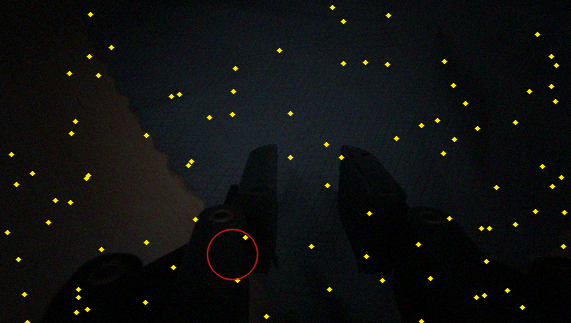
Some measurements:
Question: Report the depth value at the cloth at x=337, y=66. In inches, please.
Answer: 5.8 inches

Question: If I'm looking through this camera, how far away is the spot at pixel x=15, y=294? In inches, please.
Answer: 3.7 inches

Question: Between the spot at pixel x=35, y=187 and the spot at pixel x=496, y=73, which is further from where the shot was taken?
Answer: The spot at pixel x=496, y=73

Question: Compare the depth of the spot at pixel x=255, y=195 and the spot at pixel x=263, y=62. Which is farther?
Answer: The spot at pixel x=263, y=62

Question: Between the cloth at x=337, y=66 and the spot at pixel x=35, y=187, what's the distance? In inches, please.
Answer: 5.6 inches

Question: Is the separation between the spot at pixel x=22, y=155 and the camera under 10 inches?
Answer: Yes

